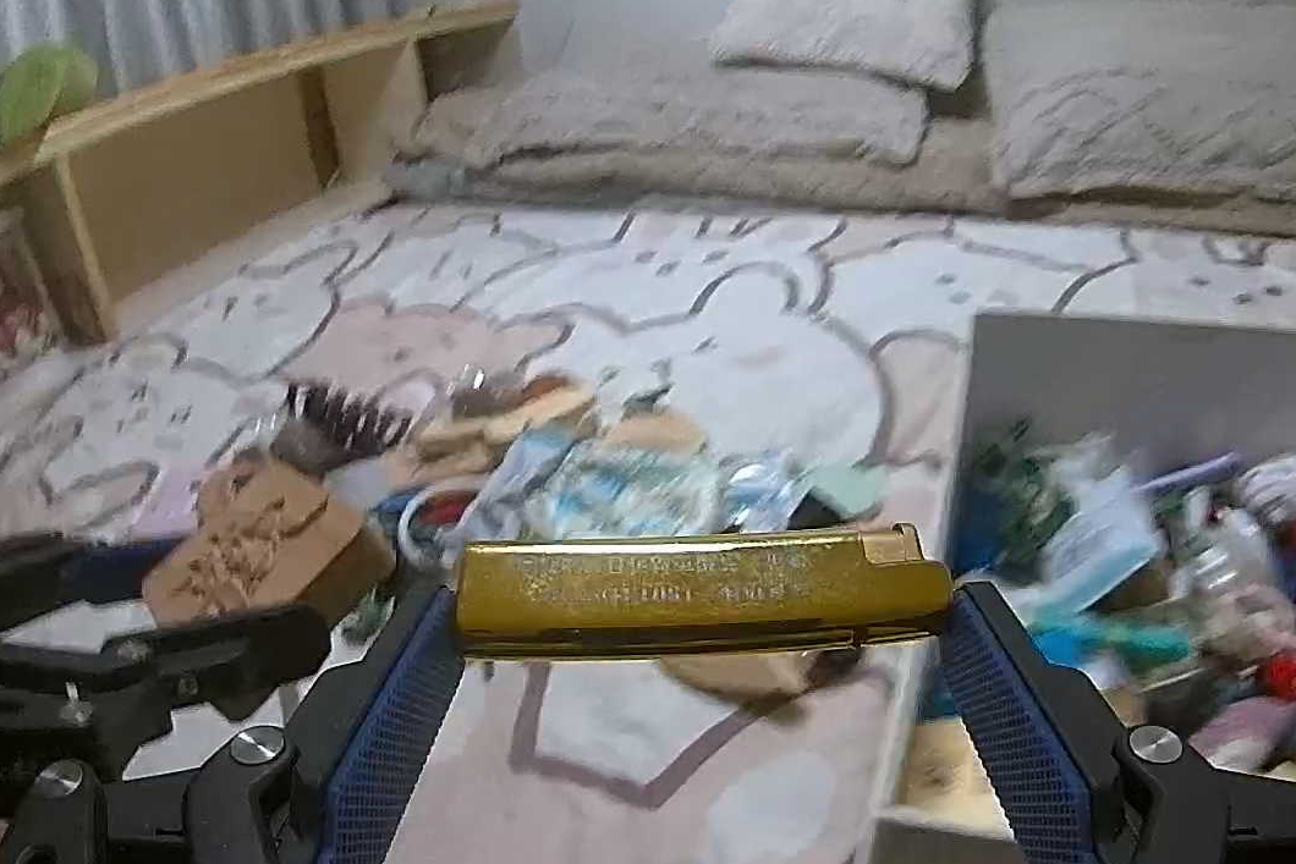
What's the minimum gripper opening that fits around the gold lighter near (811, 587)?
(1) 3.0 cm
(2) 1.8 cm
(2)
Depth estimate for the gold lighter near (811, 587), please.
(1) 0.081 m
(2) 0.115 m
(2)
